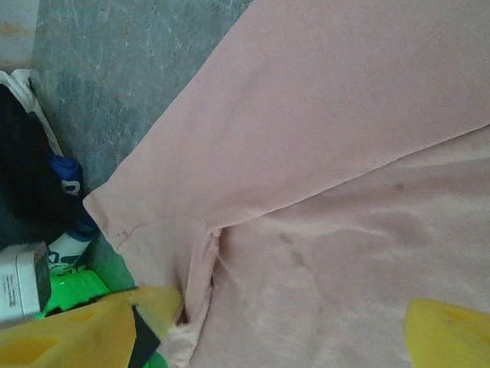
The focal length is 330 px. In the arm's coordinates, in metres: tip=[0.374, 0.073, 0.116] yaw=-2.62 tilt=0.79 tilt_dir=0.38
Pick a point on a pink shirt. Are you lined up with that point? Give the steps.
Pink shirt: pixel (374, 227)
Going straight down, the gripper lands at: (411, 213)
Gap right in the picture ≈ -0.018 m
Gap up in the picture ≈ -0.013 m
Picture right, in the arm's axes = (cos(yaw), sin(yaw)) = (cos(-2.62), sin(-2.62)) = (-0.867, -0.498)
Picture up, in the arm's axes = (-sin(yaw), cos(yaw)) = (0.498, -0.867)
Move = gap right × picture right + gap up × picture up = -0.018 × (-0.867, -0.498) + (-0.013) × (0.498, -0.867) = (0.009, 0.020) m
Goal = tip + move = (0.374, 0.073) + (0.009, 0.020) = (0.383, 0.093) m
Length of the move = √(0.009² + 0.020²) = 0.022 m
Lined up (within 0.02 m)? 0.022 ≥ 0.02, so no
